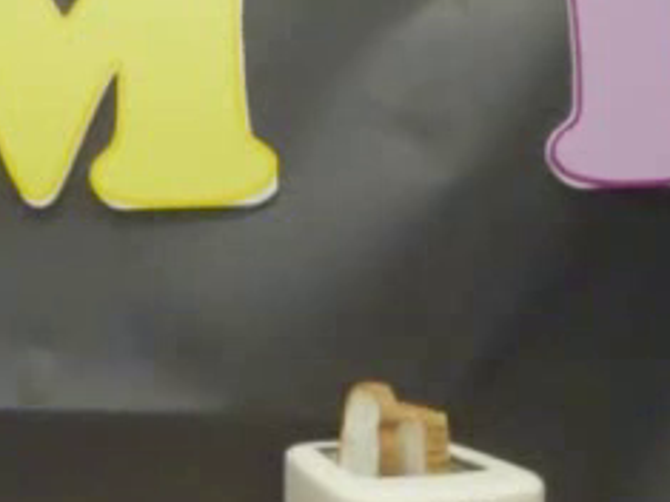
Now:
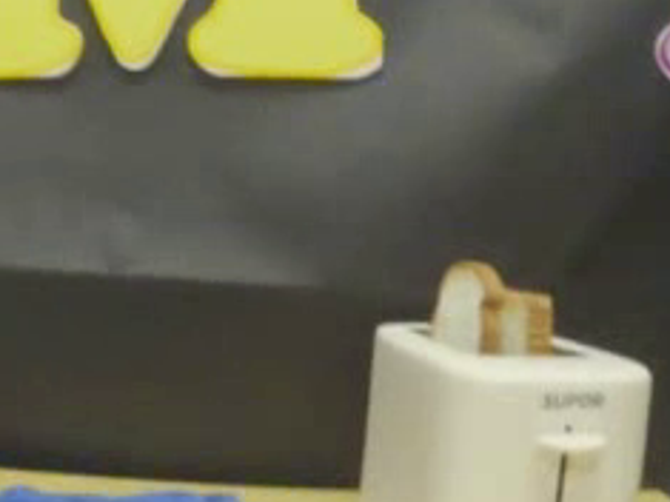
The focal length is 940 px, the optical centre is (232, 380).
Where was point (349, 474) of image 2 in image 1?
out of view
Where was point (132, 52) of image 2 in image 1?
[37, 189]
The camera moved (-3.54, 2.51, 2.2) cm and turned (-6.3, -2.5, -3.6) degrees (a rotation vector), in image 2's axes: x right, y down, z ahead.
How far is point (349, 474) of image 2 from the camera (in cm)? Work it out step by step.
Match in image 1: out of view, so can't triangulate
Depth by eye ≈ 78.5 cm
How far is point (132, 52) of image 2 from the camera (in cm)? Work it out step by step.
Match in image 1: (37, 189)
Lens distortion: too large to triangulate
Depth by eye ≈ 73.3 cm
